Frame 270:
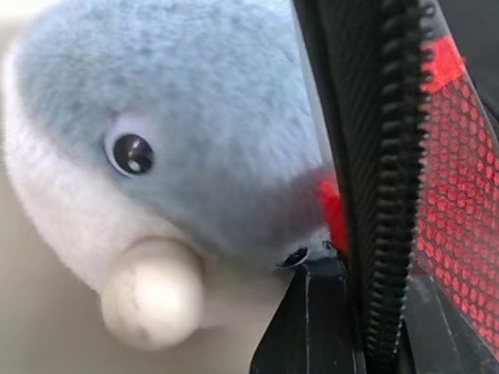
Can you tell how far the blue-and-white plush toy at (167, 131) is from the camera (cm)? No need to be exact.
I'd say 9 cm.

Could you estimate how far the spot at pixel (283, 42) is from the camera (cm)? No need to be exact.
Around 9 cm.

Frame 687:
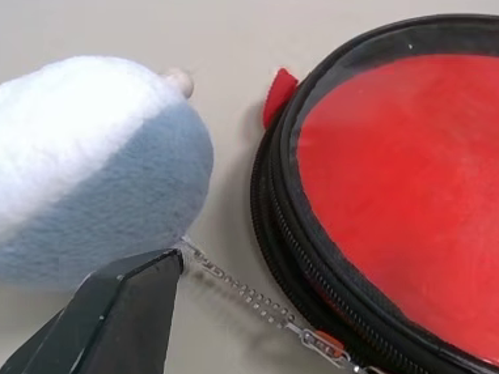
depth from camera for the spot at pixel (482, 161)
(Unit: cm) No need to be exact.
It's 19 cm away.

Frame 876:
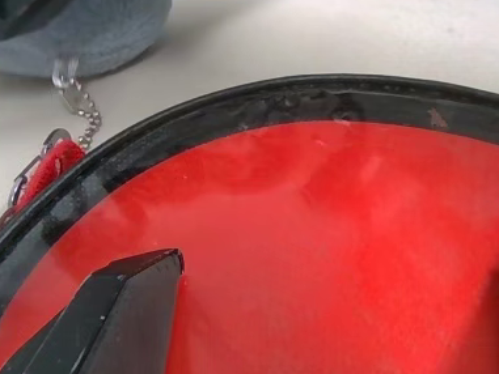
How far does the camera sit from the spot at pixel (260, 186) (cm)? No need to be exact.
The spot at pixel (260, 186) sits about 12 cm away.

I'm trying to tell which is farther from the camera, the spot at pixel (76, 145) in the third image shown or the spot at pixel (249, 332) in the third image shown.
The spot at pixel (76, 145) in the third image shown sits farther back.

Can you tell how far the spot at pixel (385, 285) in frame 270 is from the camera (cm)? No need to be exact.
Around 6 cm.

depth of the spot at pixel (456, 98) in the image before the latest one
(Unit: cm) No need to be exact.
Approximately 21 cm.

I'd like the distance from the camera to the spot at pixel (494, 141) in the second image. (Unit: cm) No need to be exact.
I'd say 19 cm.

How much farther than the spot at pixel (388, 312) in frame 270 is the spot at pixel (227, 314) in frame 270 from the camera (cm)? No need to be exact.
The spot at pixel (227, 314) in frame 270 sits 4 cm further back.

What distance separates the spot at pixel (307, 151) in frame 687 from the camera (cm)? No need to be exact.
Its depth is about 18 cm.

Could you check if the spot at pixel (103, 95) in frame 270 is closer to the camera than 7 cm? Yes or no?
no

